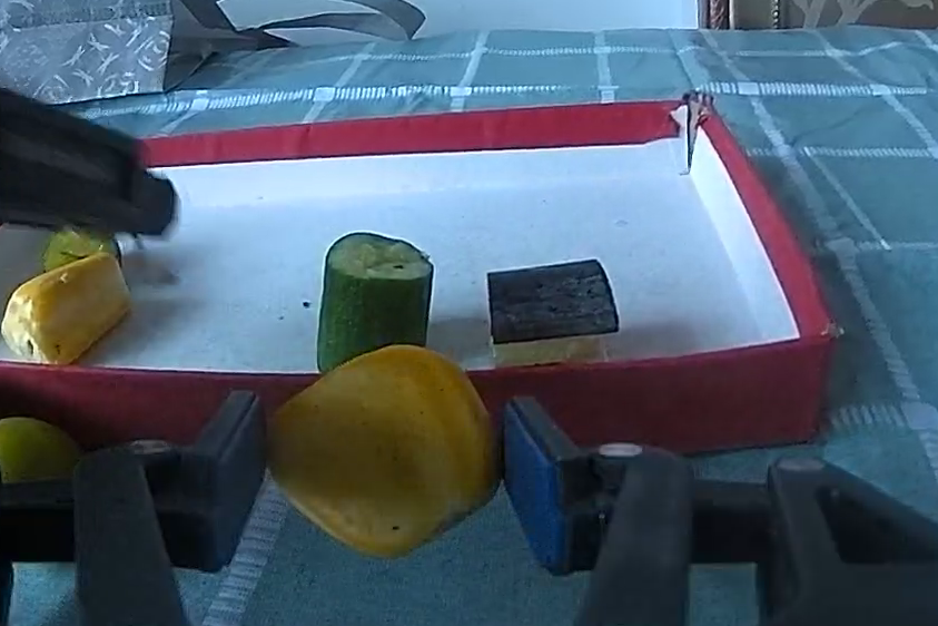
If the photo is rotated 180 degrees, on which side of the green tomato seen at [30, 448] does the soft-looking yellow fruit chunk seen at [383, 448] appear, left or right? Answer: Left
If a box is put right beside the soft-looking yellow fruit chunk on its left-hand side in the picture, is it horizontally closer to the green tomato seen at [30, 448] than the soft-looking yellow fruit chunk is? Answer: Yes
